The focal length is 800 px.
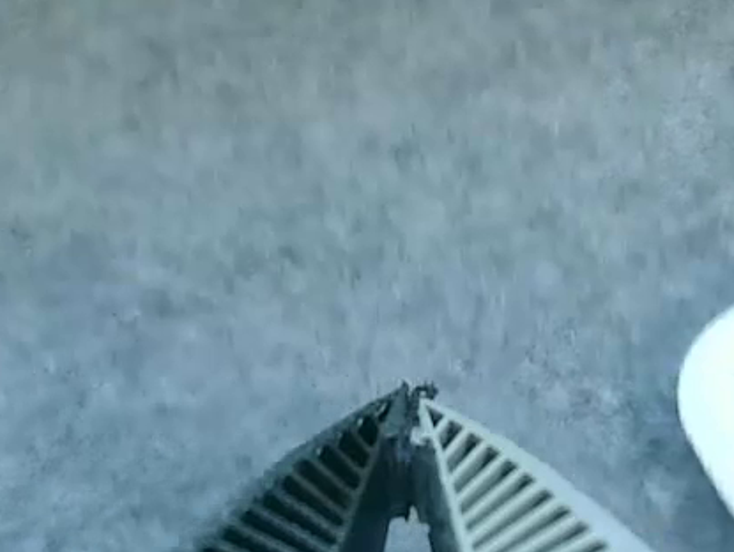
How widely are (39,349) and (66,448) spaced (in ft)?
0.101

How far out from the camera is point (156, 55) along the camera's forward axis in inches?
10.38

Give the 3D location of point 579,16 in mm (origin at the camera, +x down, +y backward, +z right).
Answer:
(-75, -230, 62)

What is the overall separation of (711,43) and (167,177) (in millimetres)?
157

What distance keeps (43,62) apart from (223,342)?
134mm

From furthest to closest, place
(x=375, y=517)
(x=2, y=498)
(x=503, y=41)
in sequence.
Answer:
(x=503, y=41) → (x=2, y=498) → (x=375, y=517)

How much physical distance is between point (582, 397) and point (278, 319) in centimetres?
7.7

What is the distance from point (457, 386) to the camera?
0.179 meters

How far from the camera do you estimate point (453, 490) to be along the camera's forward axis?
0.348 feet

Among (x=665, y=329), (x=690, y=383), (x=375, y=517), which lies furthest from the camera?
(x=665, y=329)

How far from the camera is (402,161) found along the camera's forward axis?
217 millimetres

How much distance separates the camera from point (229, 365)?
0.197 metres

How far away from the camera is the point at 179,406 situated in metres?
0.195

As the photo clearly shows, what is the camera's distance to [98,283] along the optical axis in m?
0.220

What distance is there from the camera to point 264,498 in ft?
0.343

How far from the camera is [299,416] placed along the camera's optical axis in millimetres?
185

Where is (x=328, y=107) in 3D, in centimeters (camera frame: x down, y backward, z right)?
(-4.9, -23.4, -1.1)

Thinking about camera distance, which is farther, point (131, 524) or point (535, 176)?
point (535, 176)

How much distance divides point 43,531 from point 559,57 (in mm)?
179

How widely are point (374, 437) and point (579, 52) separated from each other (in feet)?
0.474

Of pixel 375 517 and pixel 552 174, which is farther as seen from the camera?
pixel 552 174

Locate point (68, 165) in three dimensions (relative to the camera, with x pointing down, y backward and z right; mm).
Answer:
(-33, -247, -88)

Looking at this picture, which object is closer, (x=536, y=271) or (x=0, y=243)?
(x=536, y=271)
